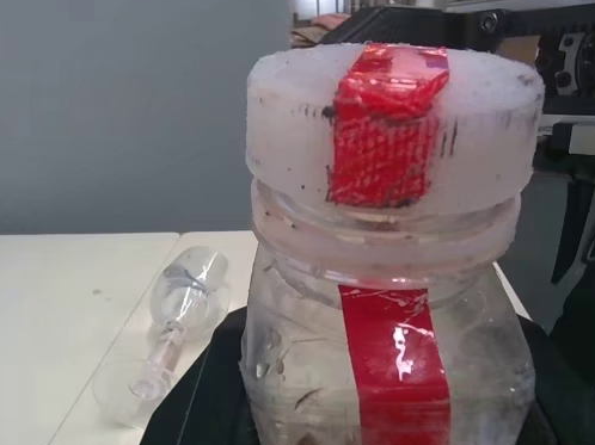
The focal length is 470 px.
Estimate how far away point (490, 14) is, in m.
0.118
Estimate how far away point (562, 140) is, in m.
0.123
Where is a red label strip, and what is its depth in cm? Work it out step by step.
Pixel: (402, 383)
Endpoints: (361, 423), (449, 413)
Apparent span = sqrt((449 - 361)**2 + (423 - 413)**2) = 89 px
Physical span ~ 1.1 cm
Distance from the camera = focal length * physical span / apparent span = 470 * 1.1 / 89 = 5.8 cm
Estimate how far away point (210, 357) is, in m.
0.071
